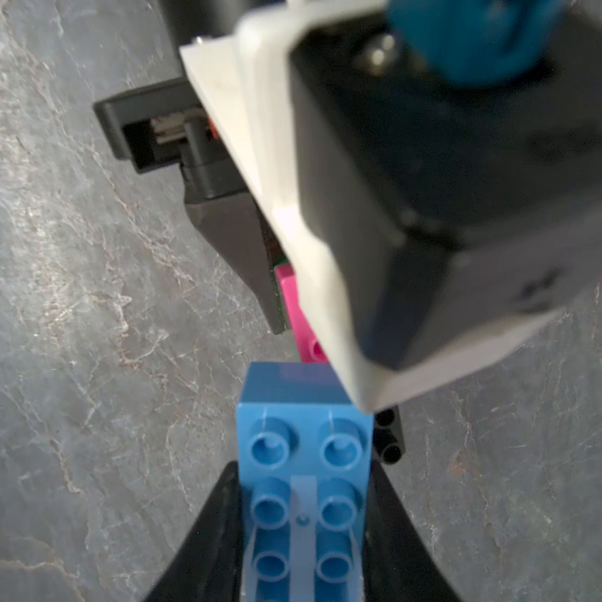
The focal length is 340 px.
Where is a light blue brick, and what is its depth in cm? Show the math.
Pixel: (302, 429)
Endpoints: (241, 482), (367, 482)
Size in the image = 367 − 241 = 126 px
True size ≈ 3.0 cm
Distance = focal length × true size ÷ size in the image = 340 × 3.0 ÷ 126 = 8.1 cm
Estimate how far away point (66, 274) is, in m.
0.166
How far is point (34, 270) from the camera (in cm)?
16.2
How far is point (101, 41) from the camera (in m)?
0.146
